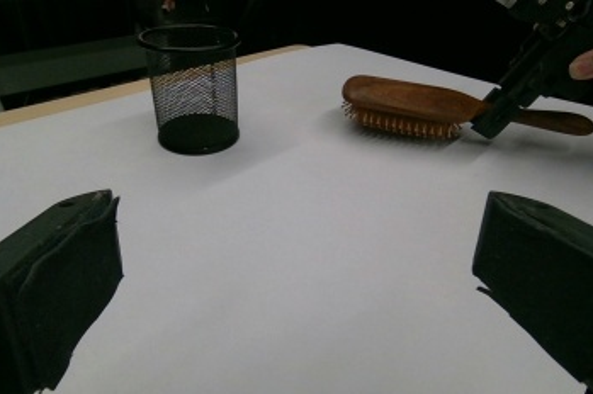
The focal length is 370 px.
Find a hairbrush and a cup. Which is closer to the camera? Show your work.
Hairbrush: at (396, 106), depth ~ 36.0 cm
Cup: at (179, 87), depth ~ 31.4 cm
Depths: 31.4 < 36.0
Closer to the camera: cup
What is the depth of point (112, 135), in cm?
38.2
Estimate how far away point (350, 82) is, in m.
0.384
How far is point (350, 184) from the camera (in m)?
0.323
